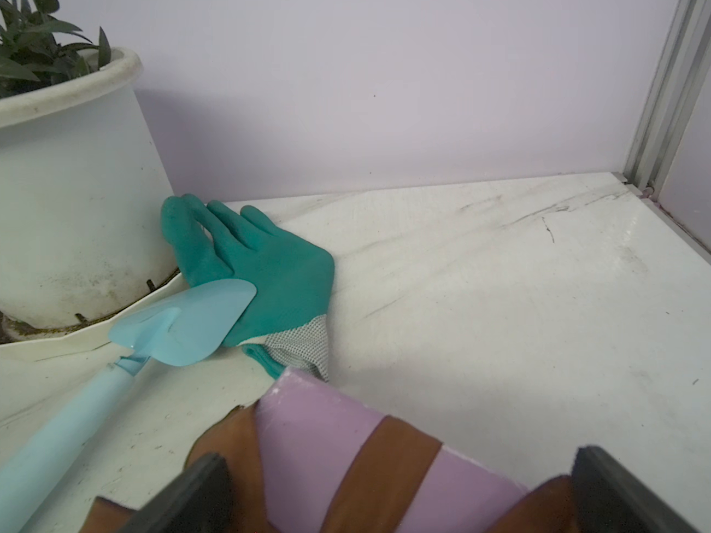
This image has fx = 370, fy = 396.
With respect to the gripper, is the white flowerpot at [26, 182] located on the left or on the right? Left
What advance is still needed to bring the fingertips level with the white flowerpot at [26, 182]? 0.133 metres
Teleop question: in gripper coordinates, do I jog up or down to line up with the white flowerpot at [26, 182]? Up
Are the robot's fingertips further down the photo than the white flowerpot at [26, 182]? Yes
